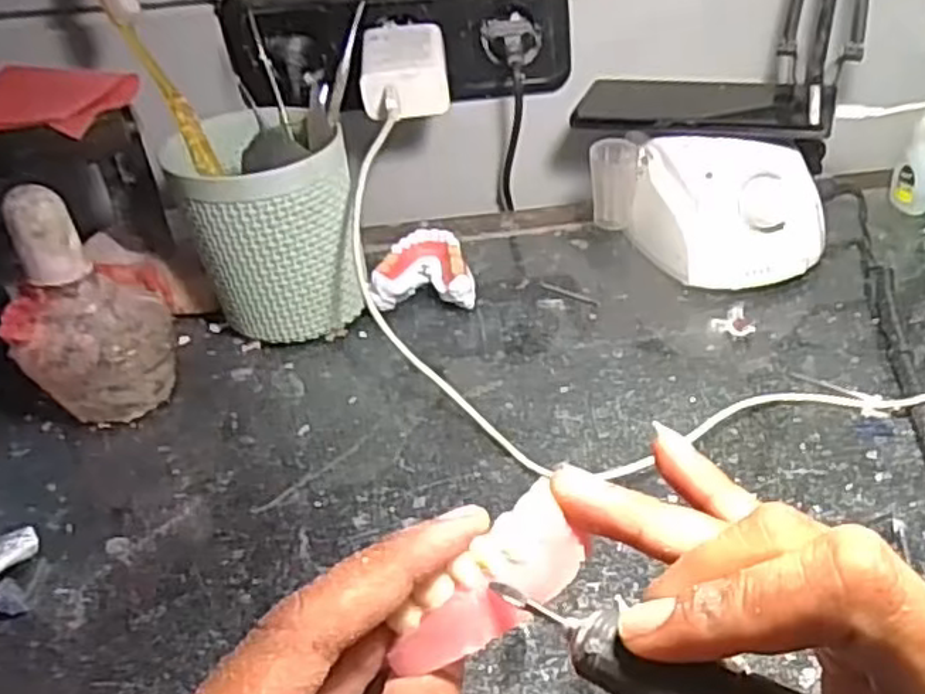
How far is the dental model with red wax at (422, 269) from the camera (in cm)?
52.8
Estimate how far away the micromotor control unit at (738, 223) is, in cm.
53.0
